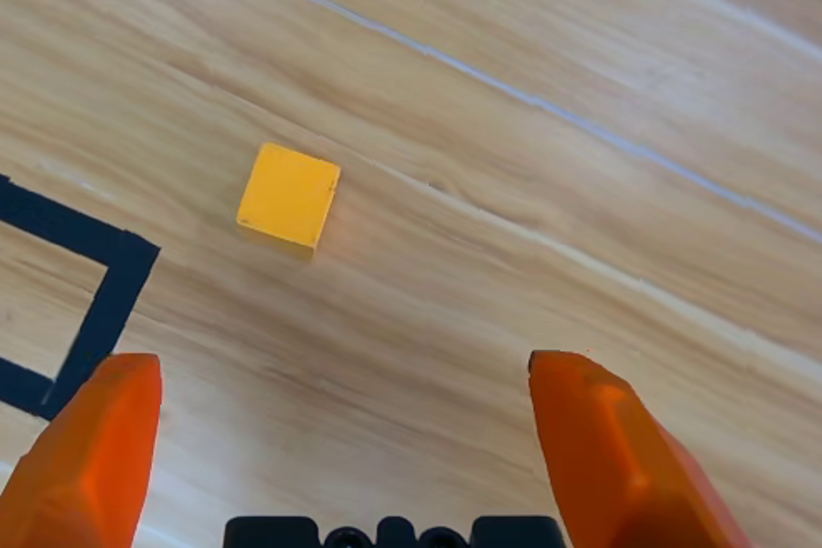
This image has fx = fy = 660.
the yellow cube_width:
39mm.
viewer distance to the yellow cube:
297mm.
